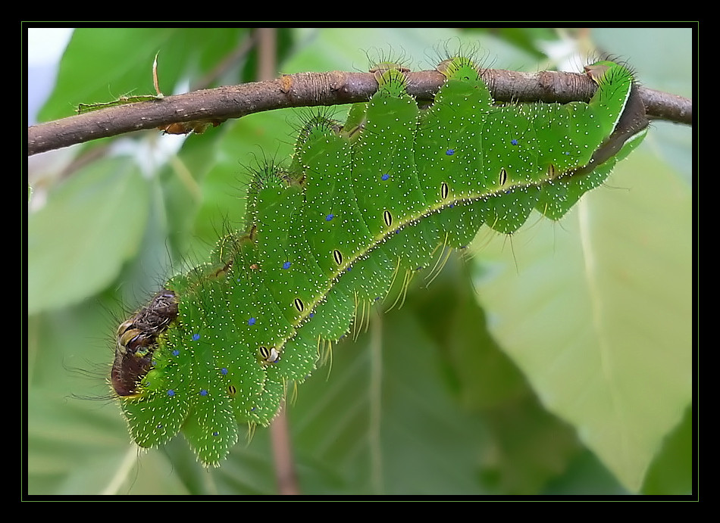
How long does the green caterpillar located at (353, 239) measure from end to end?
85 mm

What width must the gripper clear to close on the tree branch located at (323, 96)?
4 mm

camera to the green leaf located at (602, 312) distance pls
146 mm

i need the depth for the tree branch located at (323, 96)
103 mm

